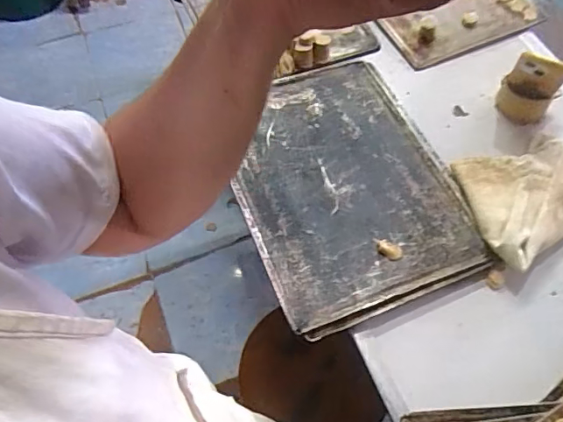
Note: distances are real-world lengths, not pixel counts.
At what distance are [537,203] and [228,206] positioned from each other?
1.13 meters

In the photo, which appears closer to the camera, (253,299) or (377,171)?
(377,171)

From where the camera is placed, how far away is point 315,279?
0.72 metres

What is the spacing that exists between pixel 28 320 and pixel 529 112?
880 millimetres

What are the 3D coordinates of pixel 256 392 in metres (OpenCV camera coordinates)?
(-0.044, 0.329, 0.913)

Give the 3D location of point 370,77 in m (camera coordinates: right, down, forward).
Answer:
(0.171, -0.255, 0.953)

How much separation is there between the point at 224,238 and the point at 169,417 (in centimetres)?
129.0

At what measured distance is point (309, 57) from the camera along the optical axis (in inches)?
37.72

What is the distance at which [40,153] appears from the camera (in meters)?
0.30

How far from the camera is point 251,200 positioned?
0.79 meters

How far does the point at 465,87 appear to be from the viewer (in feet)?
3.12

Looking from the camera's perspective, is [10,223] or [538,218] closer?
[10,223]

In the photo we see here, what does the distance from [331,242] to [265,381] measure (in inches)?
12.62

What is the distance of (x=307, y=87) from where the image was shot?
0.93 m

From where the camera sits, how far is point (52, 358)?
275 millimetres

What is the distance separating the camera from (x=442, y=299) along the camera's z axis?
0.71 meters

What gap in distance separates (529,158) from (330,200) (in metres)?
0.35

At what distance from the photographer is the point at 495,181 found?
81.2 cm

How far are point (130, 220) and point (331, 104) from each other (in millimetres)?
596

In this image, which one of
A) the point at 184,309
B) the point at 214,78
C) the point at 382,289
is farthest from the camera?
the point at 184,309

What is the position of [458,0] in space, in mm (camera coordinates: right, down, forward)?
(389, -463, 1093)

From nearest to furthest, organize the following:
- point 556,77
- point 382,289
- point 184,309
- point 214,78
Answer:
point 214,78
point 382,289
point 556,77
point 184,309

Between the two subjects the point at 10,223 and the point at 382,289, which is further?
the point at 382,289
